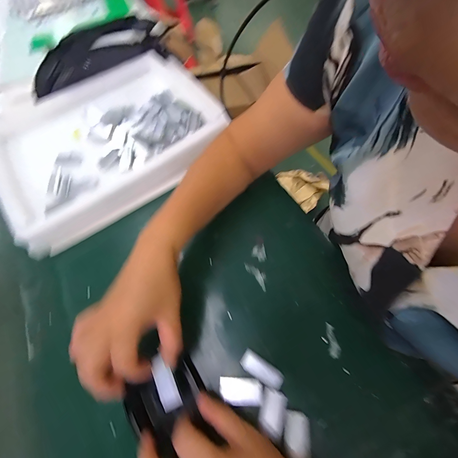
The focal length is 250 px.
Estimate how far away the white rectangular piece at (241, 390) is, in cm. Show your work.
Edges: (219, 391), (263, 391)
True size ≈ 4.7 cm
Size in pixels = 263 - 219 = 44 px
Depth = focal length · true size / size in pixels = 250 · 4.7 / 44 = 26.7 cm
